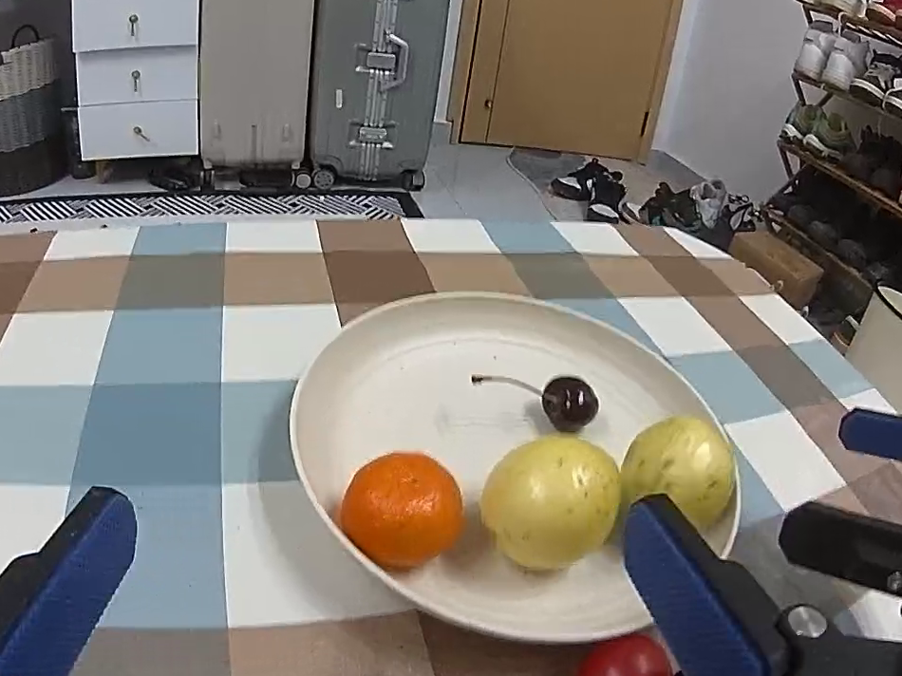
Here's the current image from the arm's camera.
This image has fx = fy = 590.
How broad is the orange at <401, 510>?
Answer: About 40 mm
distance from camera to the orange at <401, 510>?
Answer: About 187 mm
In this picture, how far from the camera is the cream plate at <390, 385>?
Answer: About 277 mm
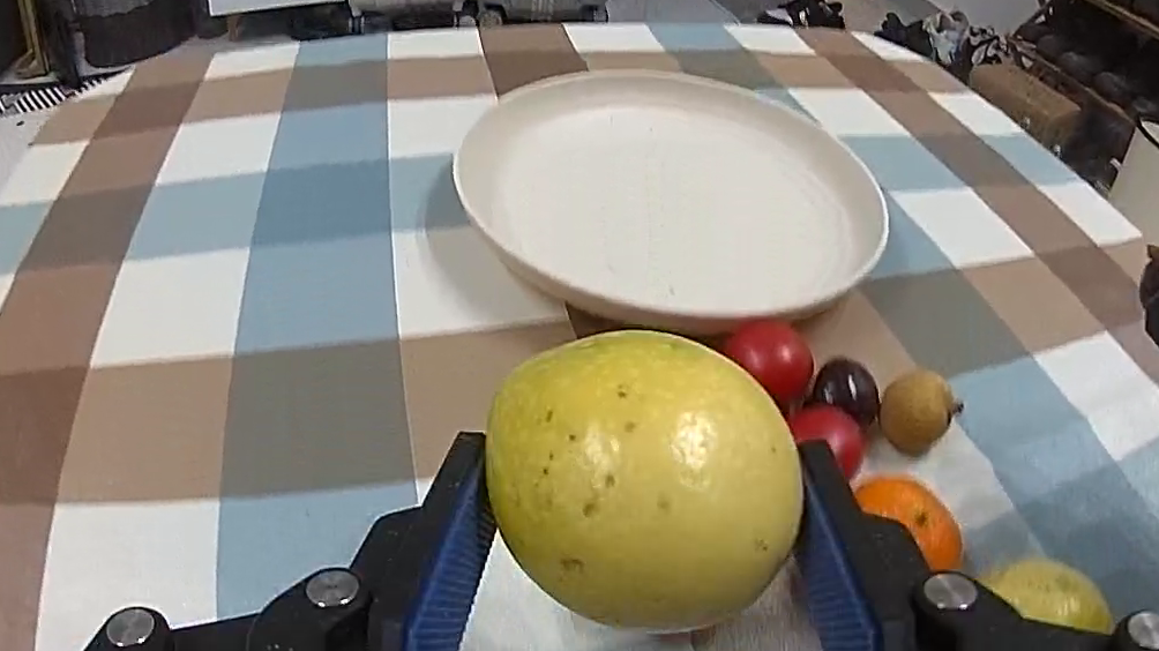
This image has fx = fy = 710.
How broad is the large yellow-green fruit at <644, 473>?
Answer: About 46 mm
distance from camera to the white plate at <682, 203>?
Answer: About 340 mm
In this picture, how far from the camera is the large yellow-green fruit at <644, 473>?
Answer: About 91 mm
